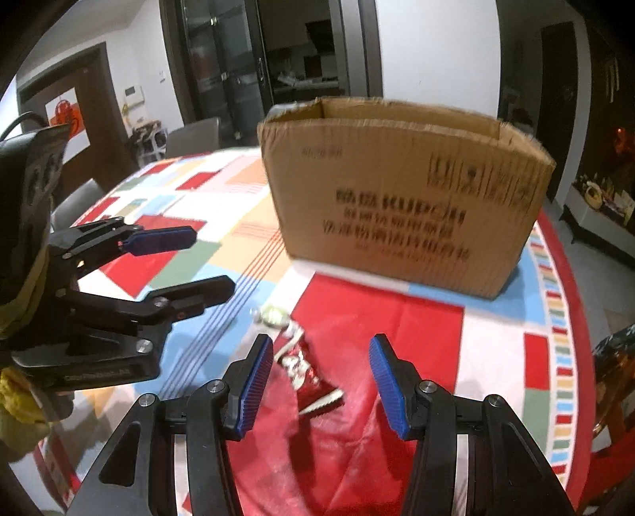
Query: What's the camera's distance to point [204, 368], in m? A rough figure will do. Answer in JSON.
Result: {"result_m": 0.19}
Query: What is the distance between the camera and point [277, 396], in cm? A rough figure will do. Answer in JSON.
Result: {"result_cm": 17}
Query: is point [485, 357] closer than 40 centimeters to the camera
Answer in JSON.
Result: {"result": true}
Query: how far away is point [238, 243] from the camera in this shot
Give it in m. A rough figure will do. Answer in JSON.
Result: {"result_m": 0.31}
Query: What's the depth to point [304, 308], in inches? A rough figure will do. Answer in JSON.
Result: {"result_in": 9}
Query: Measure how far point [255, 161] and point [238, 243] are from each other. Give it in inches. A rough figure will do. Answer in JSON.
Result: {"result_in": 13}
